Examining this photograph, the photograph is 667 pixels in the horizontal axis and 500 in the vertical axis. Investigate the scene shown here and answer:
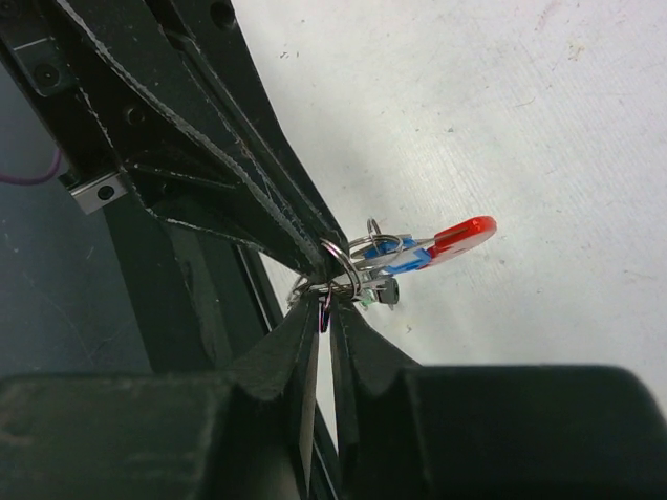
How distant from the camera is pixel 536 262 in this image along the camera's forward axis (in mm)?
354

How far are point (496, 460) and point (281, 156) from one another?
0.104m

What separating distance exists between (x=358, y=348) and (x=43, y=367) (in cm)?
52.2

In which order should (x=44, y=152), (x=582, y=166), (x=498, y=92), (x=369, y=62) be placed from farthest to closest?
1. (x=44, y=152)
2. (x=369, y=62)
3. (x=498, y=92)
4. (x=582, y=166)

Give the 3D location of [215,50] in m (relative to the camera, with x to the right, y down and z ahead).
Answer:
(-0.034, -0.057, 0.116)

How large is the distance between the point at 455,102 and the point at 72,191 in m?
0.343

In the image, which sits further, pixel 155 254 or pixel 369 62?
pixel 155 254

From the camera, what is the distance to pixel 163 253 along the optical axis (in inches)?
17.68

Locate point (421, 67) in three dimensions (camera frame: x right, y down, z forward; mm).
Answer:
(86, -179, 404)

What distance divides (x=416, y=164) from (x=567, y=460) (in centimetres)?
38.0

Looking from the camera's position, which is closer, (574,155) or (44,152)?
(574,155)

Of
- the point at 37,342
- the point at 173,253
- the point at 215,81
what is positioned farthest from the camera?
the point at 37,342

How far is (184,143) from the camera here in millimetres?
132

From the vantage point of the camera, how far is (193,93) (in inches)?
4.37

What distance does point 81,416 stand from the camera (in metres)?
0.031

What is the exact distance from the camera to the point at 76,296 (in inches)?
18.61

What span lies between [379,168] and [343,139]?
4.8 cm

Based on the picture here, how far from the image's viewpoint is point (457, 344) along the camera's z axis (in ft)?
1.186

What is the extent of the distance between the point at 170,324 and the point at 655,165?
0.476 meters

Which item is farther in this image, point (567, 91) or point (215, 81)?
point (567, 91)

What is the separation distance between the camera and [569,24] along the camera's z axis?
0.373 metres

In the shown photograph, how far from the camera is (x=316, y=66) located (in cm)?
43.3

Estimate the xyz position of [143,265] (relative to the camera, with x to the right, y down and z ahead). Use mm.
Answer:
(-210, 17, 453)
